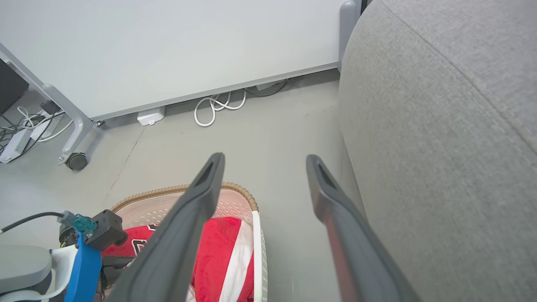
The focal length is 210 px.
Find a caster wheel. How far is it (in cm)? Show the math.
Location: (77, 160)
Opposite edges: (70, 168), (84, 154)
Apparent span = sqrt((84 - 70)**2 + (168 - 154)**2) = 20 px
Actual span ~ 6.4 cm
Depth = focal length * actual span / apparent span = 210 * 6.4 / 20 = 67.2 cm
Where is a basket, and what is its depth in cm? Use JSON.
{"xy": [142, 209], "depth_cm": 37.9}
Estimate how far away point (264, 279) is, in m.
0.249
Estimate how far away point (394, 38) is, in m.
0.207
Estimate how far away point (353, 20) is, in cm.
53.8
